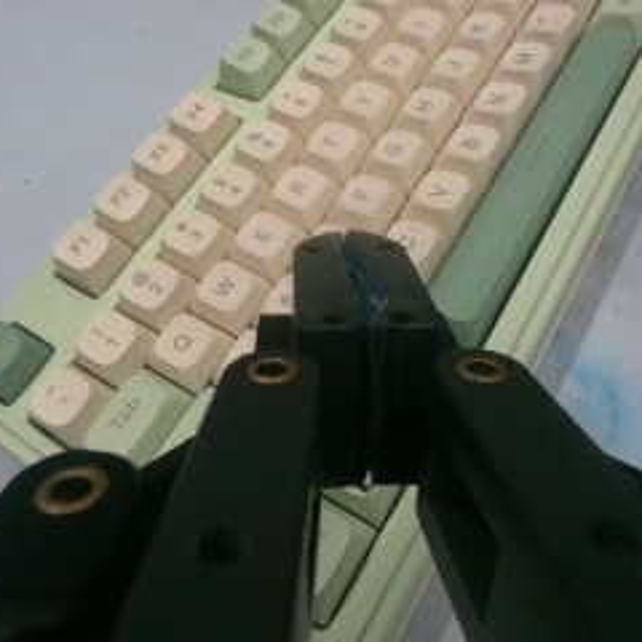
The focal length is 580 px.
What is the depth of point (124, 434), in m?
0.142
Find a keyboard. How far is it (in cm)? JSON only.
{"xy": [437, 124], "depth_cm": 17.2}
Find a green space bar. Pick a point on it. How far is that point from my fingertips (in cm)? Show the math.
Where the fingertips would meet: pixel (339, 296), depth ≈ 10.8 cm
Green space bar: pixel (480, 274), depth ≈ 14.6 cm
Ahead = object depth − fingertip depth = 14.6 − 10.8 = 3.8 cm
Right of the fingertips ≈ 3.7 cm
Down from the fingertips ≈ -0.7 cm
Straight-line distance = √(ahead² + right² + down²) = √(3.8² + 3.7² + (-0.7)²) = 5.3 cm
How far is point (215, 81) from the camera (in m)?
0.205
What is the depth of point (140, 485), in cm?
6.5
